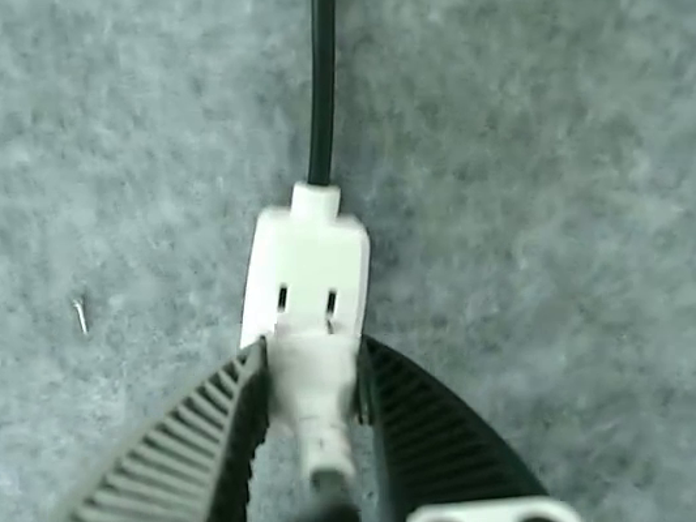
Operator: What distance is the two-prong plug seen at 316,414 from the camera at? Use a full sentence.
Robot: Looking through the camera, the two-prong plug seen at 316,414 is about 11.9 centimeters away.
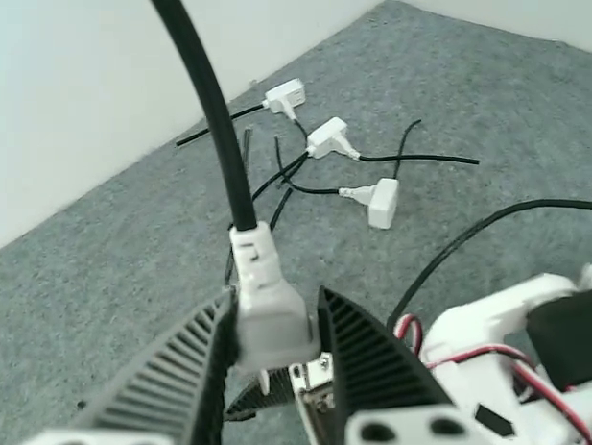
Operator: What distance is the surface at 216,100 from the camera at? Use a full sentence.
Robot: Looking through the camera, the surface at 216,100 is about 10.0 centimeters away.
